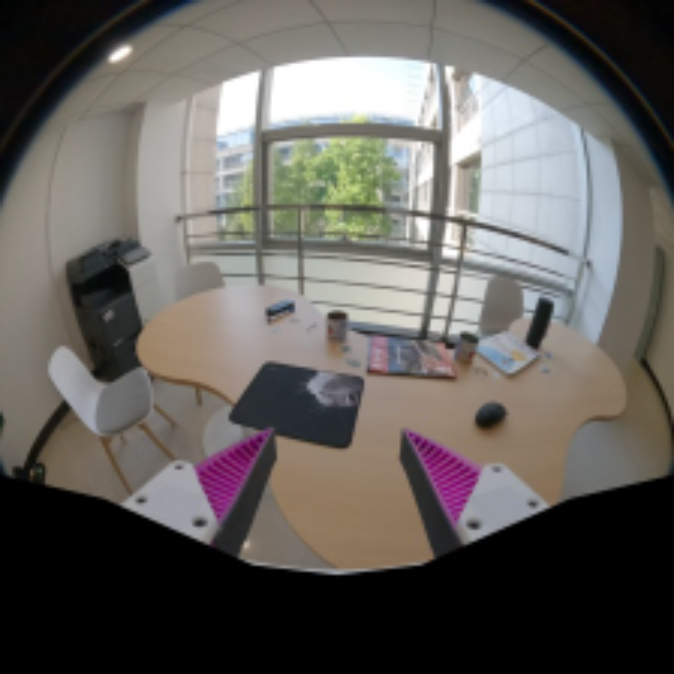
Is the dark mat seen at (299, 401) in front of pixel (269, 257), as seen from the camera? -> yes
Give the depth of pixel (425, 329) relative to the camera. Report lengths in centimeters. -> 224.7 centimeters
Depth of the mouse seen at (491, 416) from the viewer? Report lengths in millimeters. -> 545 millimeters
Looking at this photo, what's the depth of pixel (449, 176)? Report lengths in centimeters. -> 159.2 centimeters
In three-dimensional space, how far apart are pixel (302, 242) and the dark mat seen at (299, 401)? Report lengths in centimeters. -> 176.0 centimeters
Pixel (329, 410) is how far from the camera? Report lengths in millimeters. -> 616 millimeters
